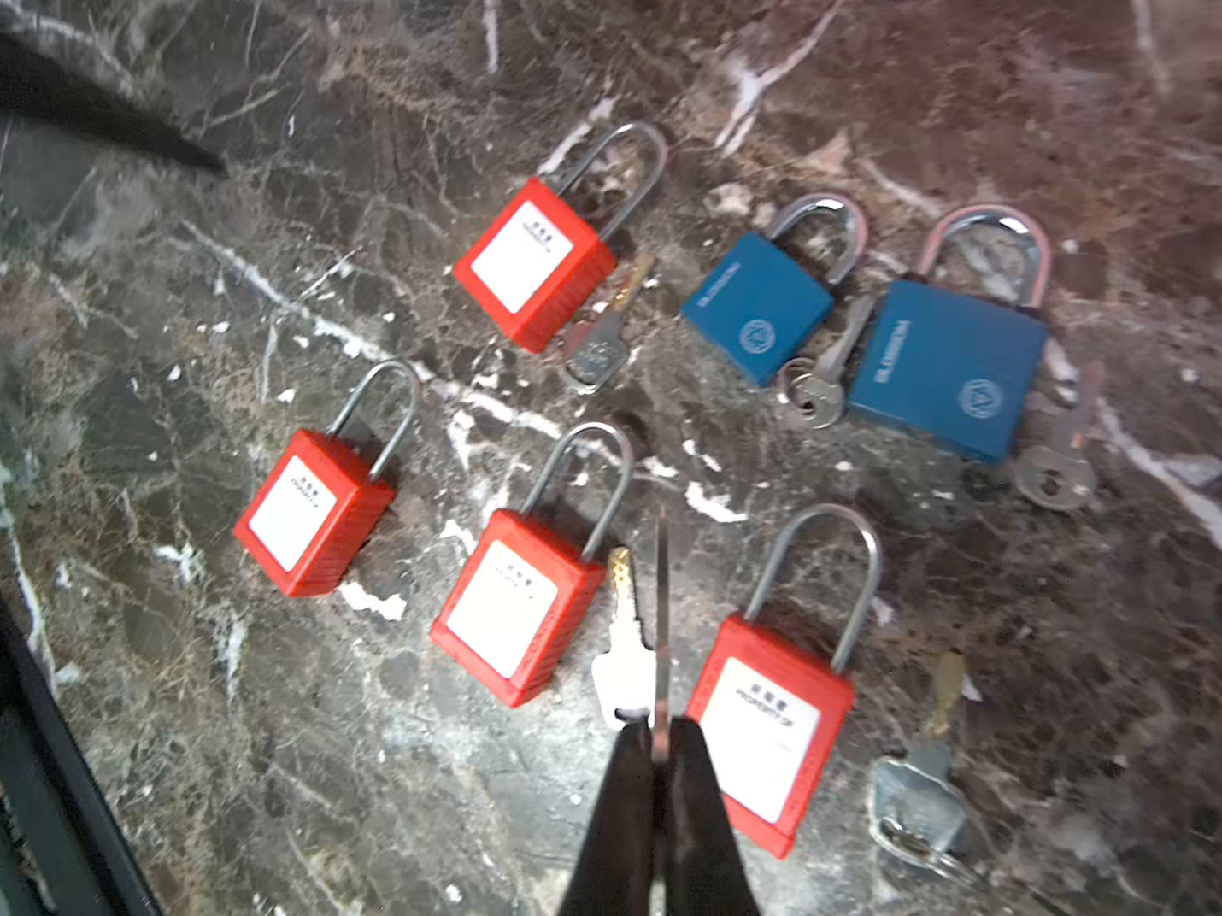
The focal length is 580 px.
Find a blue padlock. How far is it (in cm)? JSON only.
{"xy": [759, 305], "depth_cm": 18.4}
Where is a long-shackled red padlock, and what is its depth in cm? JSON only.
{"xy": [525, 590], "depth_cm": 18.3}
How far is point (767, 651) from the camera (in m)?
0.160
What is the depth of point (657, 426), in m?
0.202
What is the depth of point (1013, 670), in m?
0.161
